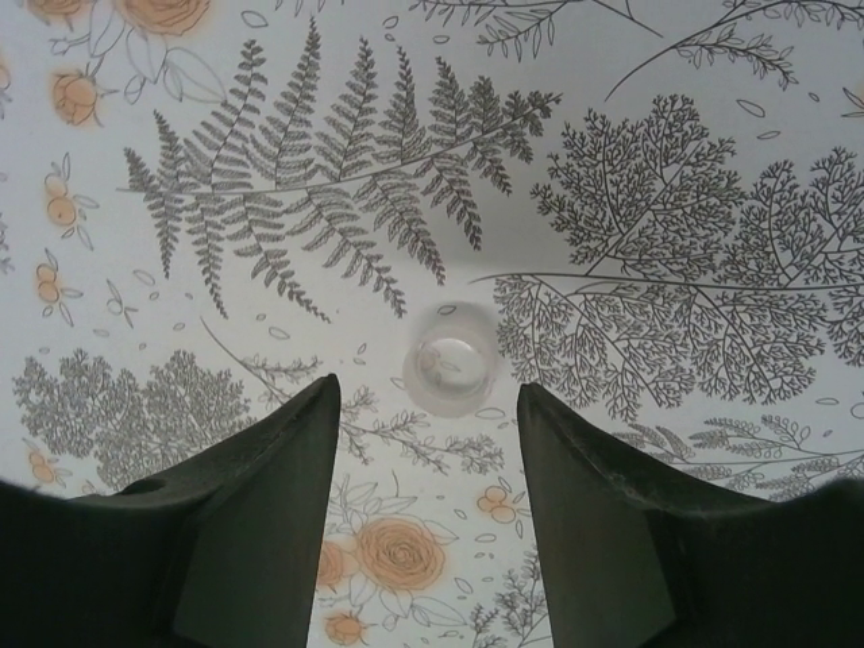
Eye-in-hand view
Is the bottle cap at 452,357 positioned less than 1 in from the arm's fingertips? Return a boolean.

False

